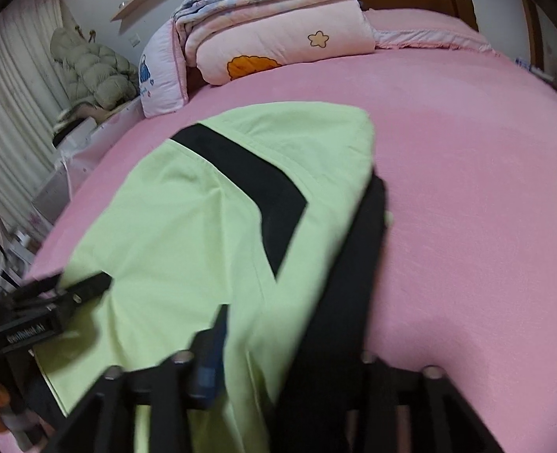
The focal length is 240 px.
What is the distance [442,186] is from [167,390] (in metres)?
0.226

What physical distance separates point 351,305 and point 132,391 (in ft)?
0.327

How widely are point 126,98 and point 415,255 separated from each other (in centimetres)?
155.5

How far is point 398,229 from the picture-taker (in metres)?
0.156

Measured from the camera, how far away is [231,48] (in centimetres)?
64.0

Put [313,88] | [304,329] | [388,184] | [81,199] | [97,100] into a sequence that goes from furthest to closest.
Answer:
[97,100], [81,199], [313,88], [388,184], [304,329]

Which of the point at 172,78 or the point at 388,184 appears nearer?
the point at 388,184

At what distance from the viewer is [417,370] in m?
0.092

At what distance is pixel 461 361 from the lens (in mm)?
83

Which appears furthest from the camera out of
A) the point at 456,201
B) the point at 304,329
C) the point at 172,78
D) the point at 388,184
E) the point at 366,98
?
the point at 172,78

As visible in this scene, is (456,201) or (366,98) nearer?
(456,201)

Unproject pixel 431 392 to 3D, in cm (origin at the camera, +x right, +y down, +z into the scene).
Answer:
(5.0, 5.2, 5.1)

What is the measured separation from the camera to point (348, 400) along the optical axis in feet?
0.207

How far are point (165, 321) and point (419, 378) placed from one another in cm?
13.6

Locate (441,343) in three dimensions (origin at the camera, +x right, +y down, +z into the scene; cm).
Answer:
(8.8, 6.0, 9.5)

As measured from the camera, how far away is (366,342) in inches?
4.42

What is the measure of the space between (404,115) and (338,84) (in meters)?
0.201

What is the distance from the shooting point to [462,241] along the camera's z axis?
130mm

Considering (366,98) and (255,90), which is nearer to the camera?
(366,98)

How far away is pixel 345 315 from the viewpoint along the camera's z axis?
0.097 m

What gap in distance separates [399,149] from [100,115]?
144.0cm

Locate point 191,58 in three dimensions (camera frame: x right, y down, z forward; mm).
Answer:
(-315, -639, 697)

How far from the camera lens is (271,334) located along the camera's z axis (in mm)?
90
